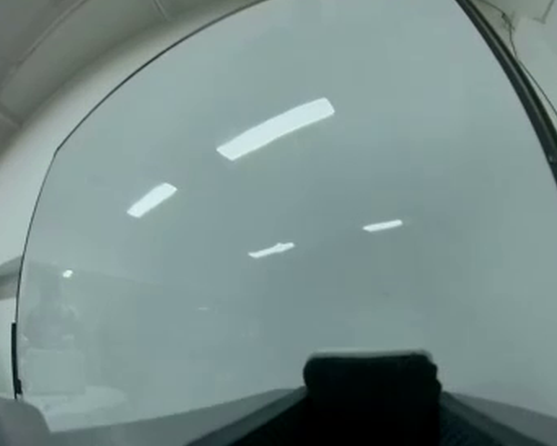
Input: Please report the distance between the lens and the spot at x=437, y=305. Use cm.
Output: 11.8 centimeters.
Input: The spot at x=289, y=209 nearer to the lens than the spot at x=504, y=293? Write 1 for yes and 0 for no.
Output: 0
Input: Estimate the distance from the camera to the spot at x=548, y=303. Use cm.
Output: 8.1 centimeters.
